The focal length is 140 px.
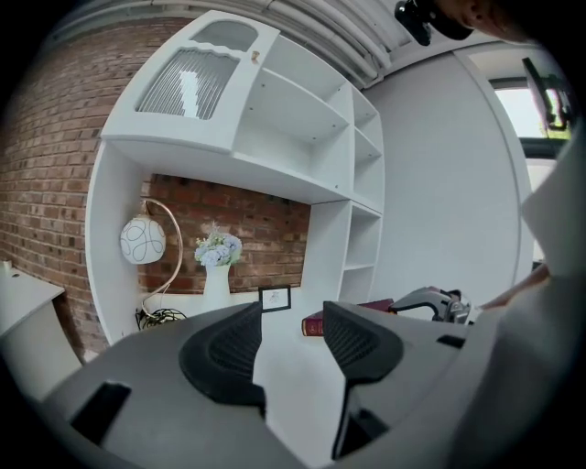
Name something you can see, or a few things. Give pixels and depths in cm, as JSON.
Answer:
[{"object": "book", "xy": [315, 323], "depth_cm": 24.1}]

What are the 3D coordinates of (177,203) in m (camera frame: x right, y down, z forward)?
(-0.443, -0.119, 0.435)

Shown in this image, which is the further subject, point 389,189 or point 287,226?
point 389,189

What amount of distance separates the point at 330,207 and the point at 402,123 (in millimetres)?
1076

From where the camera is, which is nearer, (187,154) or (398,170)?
(187,154)

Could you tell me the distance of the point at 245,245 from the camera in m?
0.597

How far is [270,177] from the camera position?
36.6 centimetres

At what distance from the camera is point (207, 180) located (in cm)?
43.7

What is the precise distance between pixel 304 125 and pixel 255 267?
2.216 feet

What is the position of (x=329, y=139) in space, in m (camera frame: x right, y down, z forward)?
(0.166, -0.435, 0.550)

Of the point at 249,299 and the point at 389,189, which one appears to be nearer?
the point at 249,299

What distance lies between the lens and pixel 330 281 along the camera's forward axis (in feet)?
1.706

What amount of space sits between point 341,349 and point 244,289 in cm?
62.6

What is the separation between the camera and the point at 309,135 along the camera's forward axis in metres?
0.568

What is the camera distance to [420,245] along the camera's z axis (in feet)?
2.315

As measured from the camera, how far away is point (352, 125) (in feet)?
1.508

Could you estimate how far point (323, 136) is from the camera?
0.565m

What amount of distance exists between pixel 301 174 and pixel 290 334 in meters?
0.611
